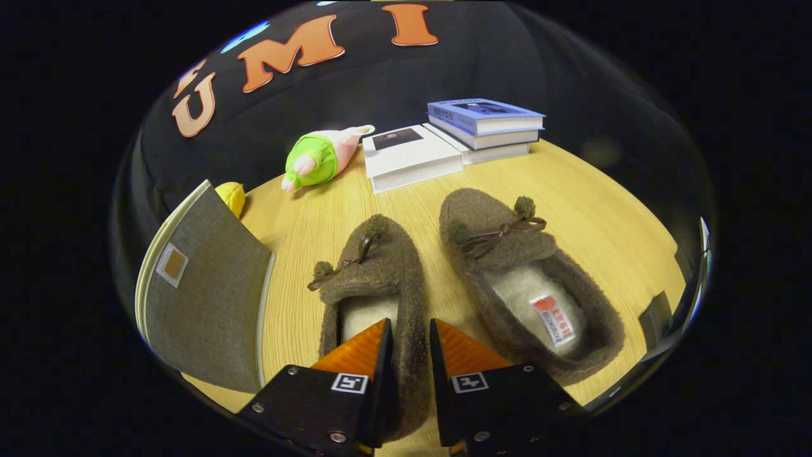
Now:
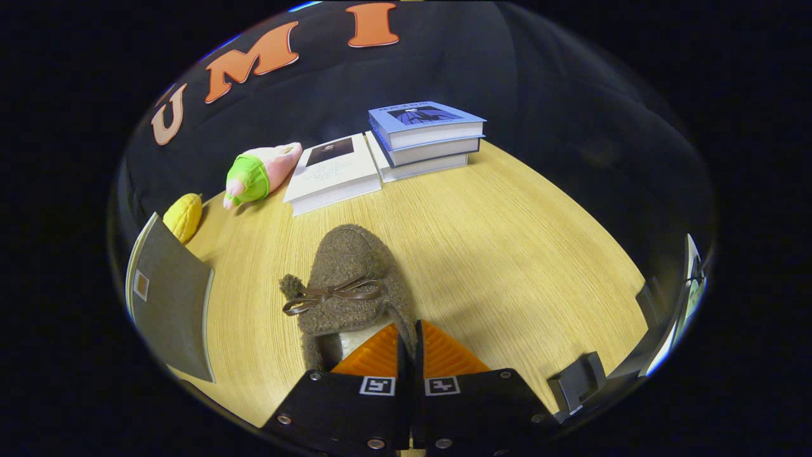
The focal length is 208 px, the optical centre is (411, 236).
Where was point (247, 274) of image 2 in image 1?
[328, 251]
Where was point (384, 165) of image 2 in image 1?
[463, 149]
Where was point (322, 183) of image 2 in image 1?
[405, 162]
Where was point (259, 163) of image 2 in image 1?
[329, 143]
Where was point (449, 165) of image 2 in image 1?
[516, 153]
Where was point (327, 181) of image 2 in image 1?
[409, 160]
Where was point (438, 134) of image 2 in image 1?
[511, 124]
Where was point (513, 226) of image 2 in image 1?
[583, 200]
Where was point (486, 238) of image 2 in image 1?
[568, 208]
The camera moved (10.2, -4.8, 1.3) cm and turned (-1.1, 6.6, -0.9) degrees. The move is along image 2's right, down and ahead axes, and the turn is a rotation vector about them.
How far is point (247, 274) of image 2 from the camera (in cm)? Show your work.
Match in image 1: (328, 251)
Lens distortion: too large to triangulate
Depth by eye ≈ 23.0 cm
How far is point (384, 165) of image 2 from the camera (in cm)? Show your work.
Match in image 1: (463, 149)
Lens distortion: too large to triangulate
Depth by eye ≈ 32.3 cm
